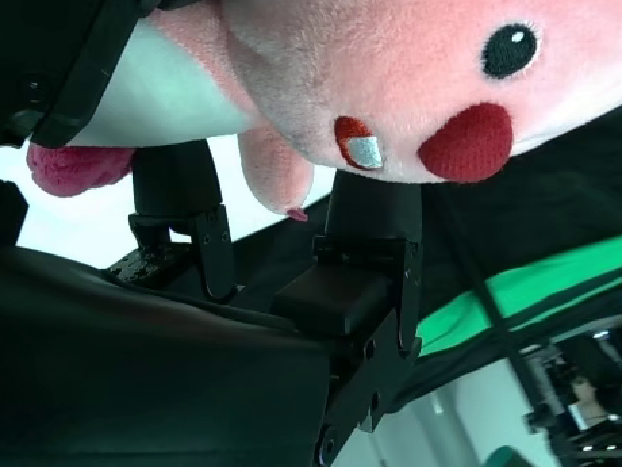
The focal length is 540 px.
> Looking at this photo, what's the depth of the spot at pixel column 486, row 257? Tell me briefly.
The spot at pixel column 486, row 257 appears at a camera distance of 69.6 centimeters.
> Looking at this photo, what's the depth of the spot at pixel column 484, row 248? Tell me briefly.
The spot at pixel column 484, row 248 appears at a camera distance of 70.1 centimeters.
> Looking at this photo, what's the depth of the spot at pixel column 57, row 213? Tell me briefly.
The spot at pixel column 57, row 213 appears at a camera distance of 35.6 centimeters.
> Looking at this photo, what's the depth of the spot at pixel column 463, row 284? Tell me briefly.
The spot at pixel column 463, row 284 appears at a camera distance of 70.6 centimeters.
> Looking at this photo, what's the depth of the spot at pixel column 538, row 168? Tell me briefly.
The spot at pixel column 538, row 168 appears at a camera distance of 73.4 centimeters.
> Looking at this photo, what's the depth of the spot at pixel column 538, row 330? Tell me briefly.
The spot at pixel column 538, row 330 appears at a camera distance of 105.2 centimeters.
